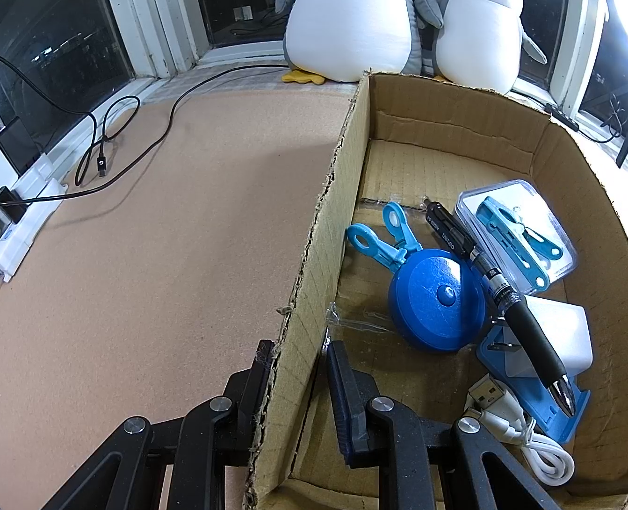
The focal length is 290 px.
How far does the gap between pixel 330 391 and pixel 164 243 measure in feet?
0.50

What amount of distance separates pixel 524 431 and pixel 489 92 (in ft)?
0.73

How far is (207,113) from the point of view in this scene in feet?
0.95

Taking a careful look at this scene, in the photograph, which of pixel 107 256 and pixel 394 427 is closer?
pixel 394 427

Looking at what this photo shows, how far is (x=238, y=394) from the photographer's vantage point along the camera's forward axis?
0.08 m

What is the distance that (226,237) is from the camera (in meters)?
0.18

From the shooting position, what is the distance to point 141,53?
0.36 metres

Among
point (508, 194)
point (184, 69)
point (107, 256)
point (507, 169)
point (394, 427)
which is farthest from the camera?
point (184, 69)

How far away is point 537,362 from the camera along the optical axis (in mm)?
80

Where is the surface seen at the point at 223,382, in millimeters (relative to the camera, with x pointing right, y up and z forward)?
(-45, -63, 128)

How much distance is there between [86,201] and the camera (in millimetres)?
224

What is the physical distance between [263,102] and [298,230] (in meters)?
0.20

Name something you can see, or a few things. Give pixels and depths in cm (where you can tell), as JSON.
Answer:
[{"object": "open cardboard box", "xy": [333, 188], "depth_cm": 11.6}, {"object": "power strip", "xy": [25, 207]}, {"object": "white block", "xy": [562, 333]}, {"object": "white USB cable", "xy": [520, 431]}, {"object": "clear case", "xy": [517, 240]}, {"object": "black pen", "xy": [510, 300], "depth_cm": 10.1}]

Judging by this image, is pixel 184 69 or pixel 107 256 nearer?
pixel 107 256

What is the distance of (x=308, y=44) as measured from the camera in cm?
28.1

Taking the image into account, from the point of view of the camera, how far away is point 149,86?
1.297 ft

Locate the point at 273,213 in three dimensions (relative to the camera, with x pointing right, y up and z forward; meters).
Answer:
(-0.027, 0.028, 0.188)

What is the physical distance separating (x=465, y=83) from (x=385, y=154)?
0.733 feet
